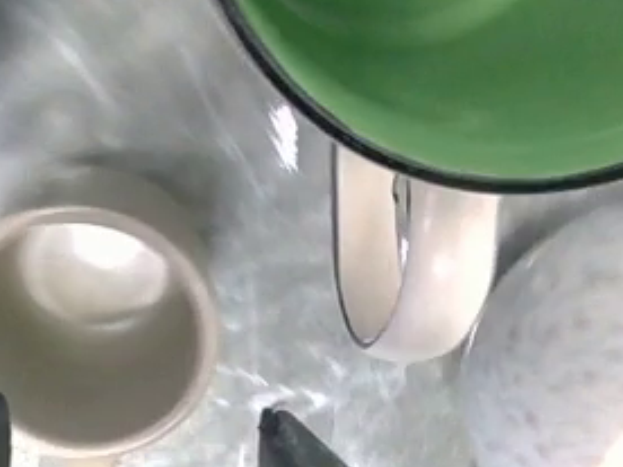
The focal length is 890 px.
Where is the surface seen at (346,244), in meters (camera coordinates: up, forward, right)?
(-0.003, 0.218, 0.008)

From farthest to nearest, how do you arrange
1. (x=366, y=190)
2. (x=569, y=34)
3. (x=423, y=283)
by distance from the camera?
(x=366, y=190) > (x=569, y=34) > (x=423, y=283)

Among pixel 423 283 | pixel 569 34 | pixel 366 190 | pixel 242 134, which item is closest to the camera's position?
pixel 423 283

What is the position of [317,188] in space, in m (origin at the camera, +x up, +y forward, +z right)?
(0.012, 0.251, 0.001)

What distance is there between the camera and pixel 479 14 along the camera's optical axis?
228mm

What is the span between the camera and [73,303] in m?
0.254

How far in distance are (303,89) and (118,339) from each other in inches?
5.70

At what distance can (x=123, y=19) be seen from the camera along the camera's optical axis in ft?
0.747

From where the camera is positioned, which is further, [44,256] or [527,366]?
[44,256]

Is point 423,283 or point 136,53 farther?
point 136,53

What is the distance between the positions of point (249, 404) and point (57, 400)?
7.1 centimetres

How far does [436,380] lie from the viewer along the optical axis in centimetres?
27.8

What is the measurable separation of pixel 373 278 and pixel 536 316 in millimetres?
41

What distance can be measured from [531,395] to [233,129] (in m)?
0.102

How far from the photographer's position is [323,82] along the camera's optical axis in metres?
0.135

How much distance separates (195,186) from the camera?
0.246 metres

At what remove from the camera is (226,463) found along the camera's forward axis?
0.281m

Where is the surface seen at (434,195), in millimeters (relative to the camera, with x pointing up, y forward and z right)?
(6, 154, 20)

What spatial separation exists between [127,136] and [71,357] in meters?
0.063

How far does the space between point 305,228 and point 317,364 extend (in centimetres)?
4.4

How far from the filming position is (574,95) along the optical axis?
6.05 inches

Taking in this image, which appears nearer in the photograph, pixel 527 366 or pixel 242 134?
pixel 527 366

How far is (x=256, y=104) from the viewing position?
240 millimetres
